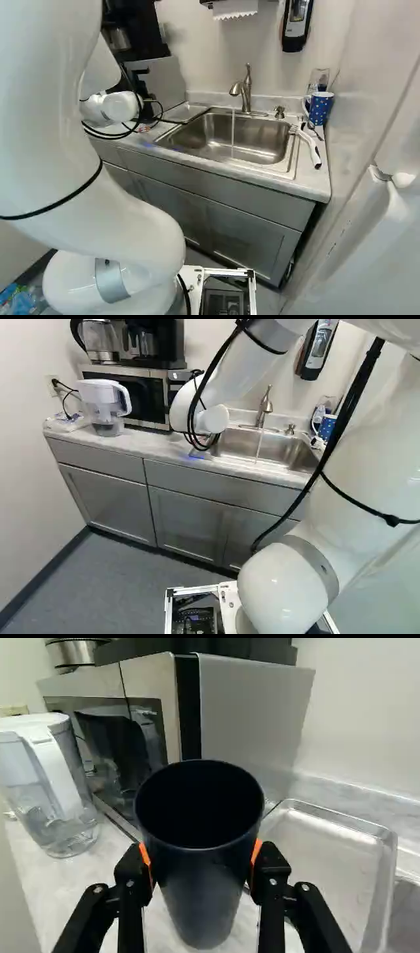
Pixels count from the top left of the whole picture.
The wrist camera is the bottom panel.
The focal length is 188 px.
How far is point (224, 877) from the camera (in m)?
0.10
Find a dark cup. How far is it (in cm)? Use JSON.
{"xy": [204, 897], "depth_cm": 11.1}
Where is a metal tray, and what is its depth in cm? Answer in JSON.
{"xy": [327, 873], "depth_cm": 33.4}
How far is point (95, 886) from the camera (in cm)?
12.2
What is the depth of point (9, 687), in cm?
50.5
